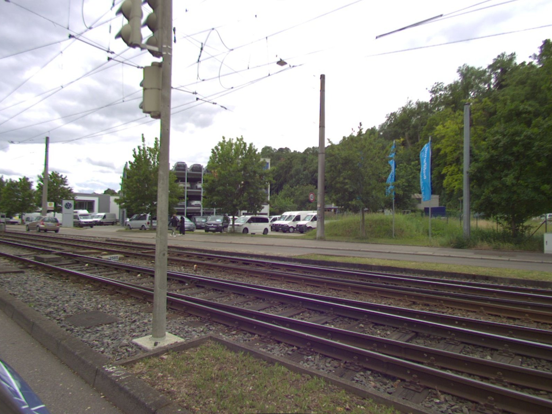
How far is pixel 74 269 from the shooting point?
33.5ft

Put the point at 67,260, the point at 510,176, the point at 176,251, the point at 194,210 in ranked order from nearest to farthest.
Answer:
the point at 67,260
the point at 176,251
the point at 510,176
the point at 194,210

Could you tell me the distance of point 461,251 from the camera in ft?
56.0

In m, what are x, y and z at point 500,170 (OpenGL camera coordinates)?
(11.67, 1.86, -17.62)

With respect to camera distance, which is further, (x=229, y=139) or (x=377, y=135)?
(x=229, y=139)

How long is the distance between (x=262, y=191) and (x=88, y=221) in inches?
1624

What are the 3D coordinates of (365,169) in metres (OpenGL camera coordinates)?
(5.53, 2.27, -21.22)

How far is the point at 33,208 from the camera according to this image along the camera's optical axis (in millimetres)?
58269

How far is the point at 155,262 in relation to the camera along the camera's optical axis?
11.9m

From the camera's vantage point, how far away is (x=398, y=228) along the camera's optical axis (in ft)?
82.3

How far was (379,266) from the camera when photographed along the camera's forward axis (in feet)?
31.4

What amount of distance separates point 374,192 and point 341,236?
15.1 feet

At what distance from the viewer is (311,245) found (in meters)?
21.0

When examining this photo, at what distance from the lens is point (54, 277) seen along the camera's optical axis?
875 cm

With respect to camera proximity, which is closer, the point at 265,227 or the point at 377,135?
the point at 377,135

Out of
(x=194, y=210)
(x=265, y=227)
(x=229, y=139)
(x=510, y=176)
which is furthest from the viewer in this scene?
(x=194, y=210)

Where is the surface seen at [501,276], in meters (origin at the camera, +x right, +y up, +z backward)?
(5.28, -1.59, -7.97)

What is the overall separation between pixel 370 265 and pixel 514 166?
13982mm

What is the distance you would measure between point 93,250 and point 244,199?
14134 mm

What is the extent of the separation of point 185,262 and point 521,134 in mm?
17056

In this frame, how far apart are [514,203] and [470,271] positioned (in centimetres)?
1067

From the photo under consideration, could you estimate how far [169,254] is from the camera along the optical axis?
13911 millimetres

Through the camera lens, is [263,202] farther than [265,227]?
No
